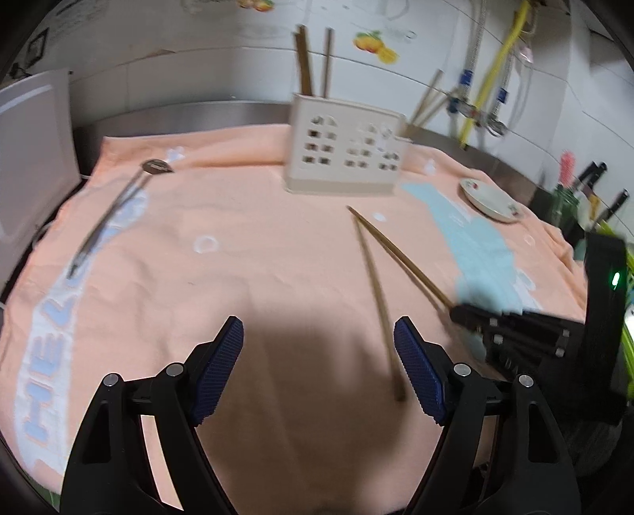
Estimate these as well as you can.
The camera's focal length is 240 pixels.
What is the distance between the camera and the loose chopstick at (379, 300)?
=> 22.2 centimeters
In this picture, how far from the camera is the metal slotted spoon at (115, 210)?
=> 23.8 centimeters
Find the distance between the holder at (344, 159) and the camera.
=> 33.3 centimeters
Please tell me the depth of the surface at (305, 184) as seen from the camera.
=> 34.8 centimeters
